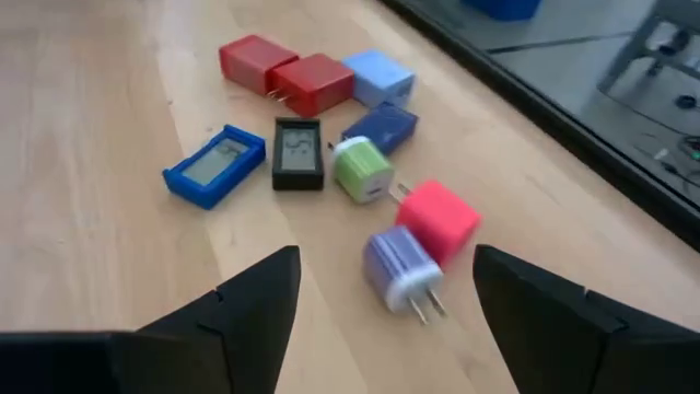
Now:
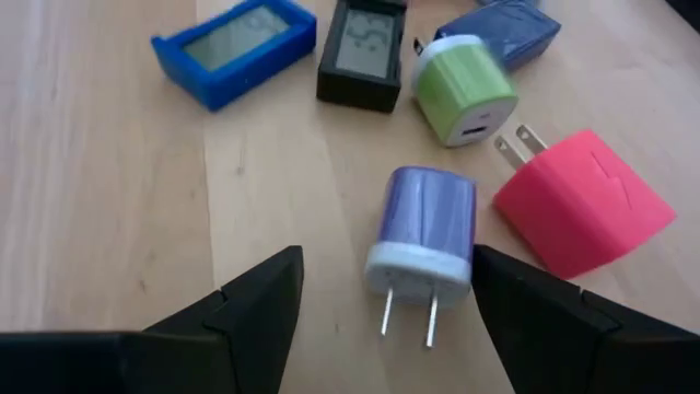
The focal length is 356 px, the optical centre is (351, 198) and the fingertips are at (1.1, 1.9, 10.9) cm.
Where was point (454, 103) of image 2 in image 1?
[357, 177]
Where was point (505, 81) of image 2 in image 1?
[384, 159]
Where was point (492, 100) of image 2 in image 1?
[378, 172]
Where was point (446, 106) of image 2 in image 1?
[353, 180]
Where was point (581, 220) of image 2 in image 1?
[434, 230]
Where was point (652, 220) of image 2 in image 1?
[468, 223]
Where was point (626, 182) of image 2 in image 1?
[454, 204]
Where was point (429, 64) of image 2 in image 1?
[339, 157]
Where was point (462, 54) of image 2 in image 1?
[357, 148]
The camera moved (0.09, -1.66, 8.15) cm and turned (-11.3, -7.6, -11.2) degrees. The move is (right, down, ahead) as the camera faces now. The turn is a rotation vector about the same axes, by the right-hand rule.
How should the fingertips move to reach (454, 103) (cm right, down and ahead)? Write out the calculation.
Same point in image 1: (357, 177)
Lens distortion: small
With the camera's turn undone = (357, 177) rotated by (11.3, 7.6, 11.2) degrees = (417, 111)
Disparity in x = 417 - 454 = -37 px
Pixels from centre = 417 - 351 = 66 px
Depth = (focal length * move right - pixels from centre * move ahead) / disparity = (356 * 0.09 - 66 * 8.15) / (-37) = (32.04 - 537.9) / (-37) = -505.86 / (-37) = 13.7 cm
Right of the camera = (x - centre x) * depth / focal length = (454 - 351) * 13.7 / 356 = 4.0 cm
Down from the camera = (y - centre y) * depth / focal length = (103 - 198) * 13.7 / 356 = -3.7 cm
From the fingertips = (right, down, depth) - fingertips = (4.0, -3.7, 13.7) - (1.1, 1.9, 10.9) = (2.9, -5.6, 2.8) cm
Between the fingers? no
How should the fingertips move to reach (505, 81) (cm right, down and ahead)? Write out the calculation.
Same point in image 1: (384, 159)
Lens distortion: small
With the camera's turn undone = (384, 159) rotated by (11.3, 7.6, 11.2) degrees = (449, 97)
Disparity in x = 449 - 505 = -56 px
Pixels from centre = 449 - 351 = 98 px
Depth = (focal length * move right - pixels from centre * move ahead) / disparity = (356 * 0.09 - 98 * 8.15) / (-56) = (32.04 - 798.7) / (-56) = -766.66 / (-56) = 13.7 cm
Right of the camera = (x - centre x) * depth / focal length = (505 - 351) * 13.7 / 356 = 5.9 cm
Down from the camera = (y - centre y) * depth / focal length = (81 - 198) * 13.7 / 356 = -4.5 cm
From the fingertips = (right, down, depth) - fingertips = (5.9, -4.5, 13.7) - (1.1, 1.9, 10.9) = (4.8, -6.4, 2.8) cm
Between the fingers? no
